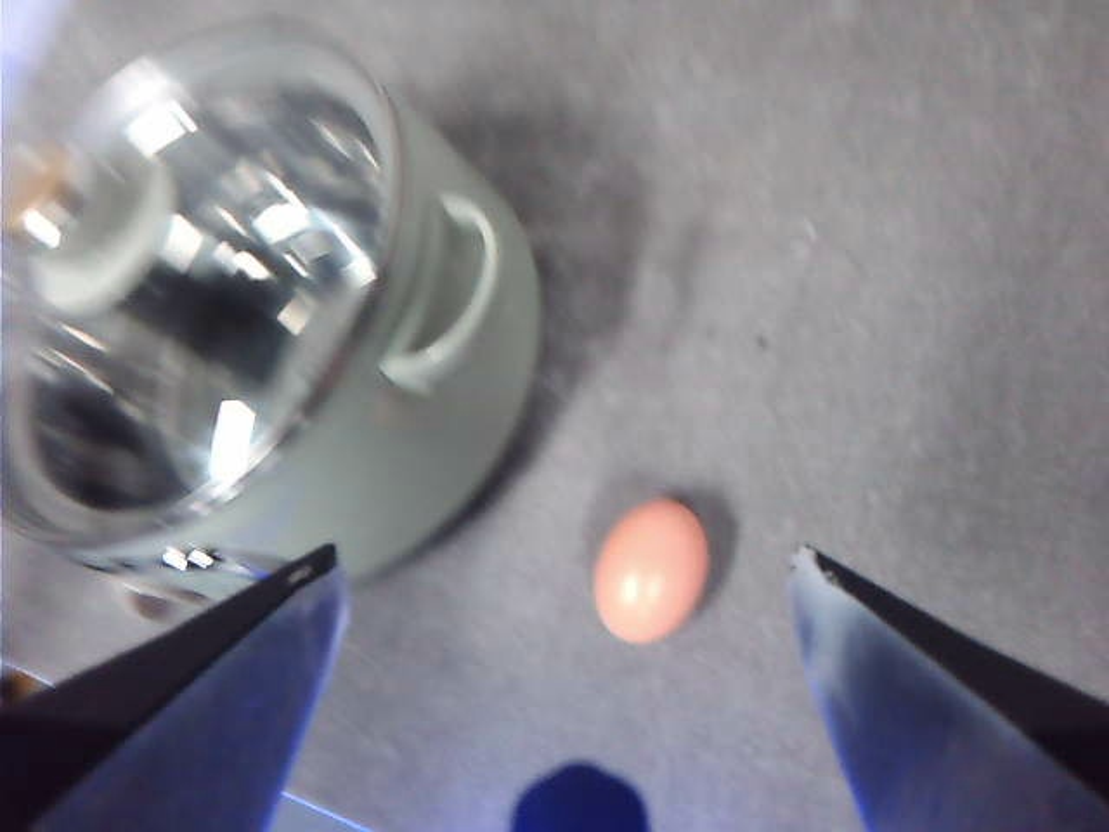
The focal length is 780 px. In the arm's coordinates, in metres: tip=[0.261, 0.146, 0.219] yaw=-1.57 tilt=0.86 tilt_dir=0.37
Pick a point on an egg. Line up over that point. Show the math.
Egg: pixel (652, 562)
Going straight down, the gripper lands at: (766, 678)
Error right in the image ≈ -0.035 m
Error up in the image ≈ 0.041 m
Image right, in the arm's axes = (cos(yaw), sin(yaw)) = (cos(-1.57), sin(-1.57)) = (0.001, -1.000)
Image up, in the arm's axes = (-sin(yaw), cos(yaw)) = (1.000, 0.001)
Move = error right × image right + error up × image up = -0.035 × (0.001, -1.000) + 0.041 × (1.000, 0.001) = (0.041, 0.035) m
Target = tip + move = (0.261, 0.146) + (0.041, 0.035) = (0.302, 0.181) m
Length of the move = √(0.041² + 0.035²) = 0.054 m
Lined up before the move (within 0.02 m)? 0.054 ≥ 0.02, so no
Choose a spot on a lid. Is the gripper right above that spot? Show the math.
Lid: pixel (198, 247)
Going straight down, the gripper lands at: (766, 678)
Error right in the image ≈ -0.252 m
Error up in the image ≈ 0.209 m
Image right, in the arm's axes = (cos(yaw), sin(yaw)) = (cos(-1.57), sin(-1.57)) = (0.001, -1.000)
Image up, in the arm's axes = (-sin(yaw), cos(yaw)) = (1.000, 0.001)
Move = error right × image right + error up × image up = -0.252 × (0.001, -1.000) + 0.209 × (1.000, 0.001) = (0.209, 0.252) m
Target = tip + move = (0.261, 0.146) + (0.209, 0.252) = (0.470, 0.398) m
Length of the move = √(0.209² + 0.252²) = 0.327 m
Lined up (within 0.02 m)? 0.327 ≥ 0.02, so no
